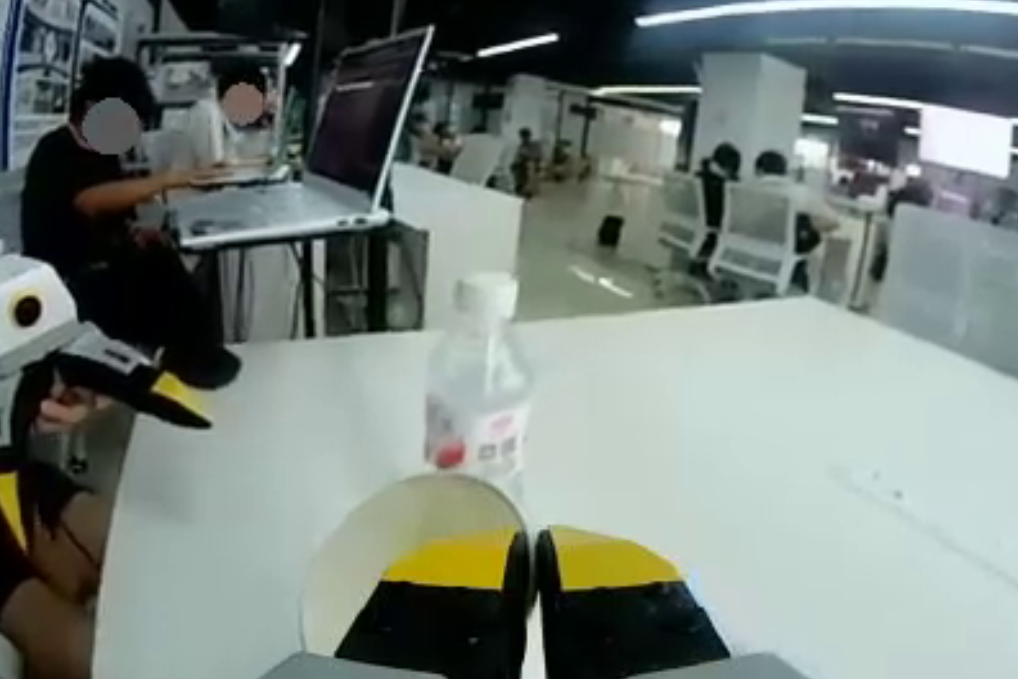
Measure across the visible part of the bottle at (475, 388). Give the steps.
Actual size ≈ 5.6 cm
Edges: (428, 388), (530, 388)
Apparent size = 530 - 428 = 102 px
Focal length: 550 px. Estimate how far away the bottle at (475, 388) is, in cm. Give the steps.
Distance from the camera = focal length * actual size / apparent size = 550 * 5.6 / 102 = 30.2 cm
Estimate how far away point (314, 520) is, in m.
0.33
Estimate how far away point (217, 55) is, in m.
4.13
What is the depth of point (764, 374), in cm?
64.7
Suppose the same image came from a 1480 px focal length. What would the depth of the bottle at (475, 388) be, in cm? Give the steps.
Distance from the camera = focal length * actual size / apparent size = 1480 * 5.6 / 102 = 81.3 cm
